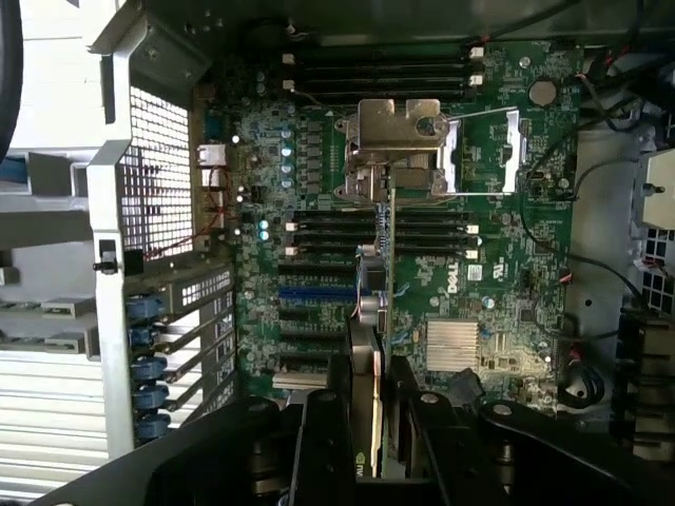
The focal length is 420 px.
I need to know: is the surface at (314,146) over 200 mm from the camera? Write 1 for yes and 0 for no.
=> 1
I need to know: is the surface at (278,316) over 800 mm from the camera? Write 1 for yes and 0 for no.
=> 0
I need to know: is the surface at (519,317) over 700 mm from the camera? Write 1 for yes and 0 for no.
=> 0
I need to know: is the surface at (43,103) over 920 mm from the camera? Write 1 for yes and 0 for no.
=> 0
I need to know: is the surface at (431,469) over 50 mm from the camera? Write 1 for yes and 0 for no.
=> 1
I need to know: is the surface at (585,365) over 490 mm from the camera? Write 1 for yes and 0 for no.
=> 0
